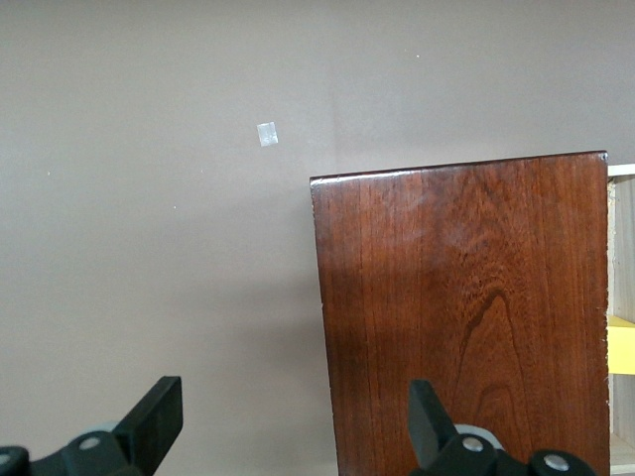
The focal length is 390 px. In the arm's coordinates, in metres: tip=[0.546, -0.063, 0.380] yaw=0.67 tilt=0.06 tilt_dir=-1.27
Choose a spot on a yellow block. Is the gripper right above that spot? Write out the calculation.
Yellow block: at (620, 345)
Going straight down, the gripper lands at: (319, 247)
Gap right in the picture ≈ 0.306 m
Gap up in the picture ≈ -0.078 m
Picture right, in the arm's axes = (cos(yaw), sin(yaw)) = (cos(0.67), sin(0.67)) = (0.784, 0.621)
Picture up, in the arm's axes = (-sin(yaw), cos(yaw)) = (-0.621, 0.784)
Move = gap right × picture right + gap up × picture up = 0.306 × (0.784, 0.621) + (-0.078) × (-0.621, 0.784) = (0.288, 0.129) m
Target = tip + move = (0.546, -0.063) + (0.288, 0.129) = (0.834, 0.066) m
Length of the move = √(0.288² + 0.129²) = 0.316 m
Lined up (within 0.02 m)? 0.316 ≥ 0.02, so no
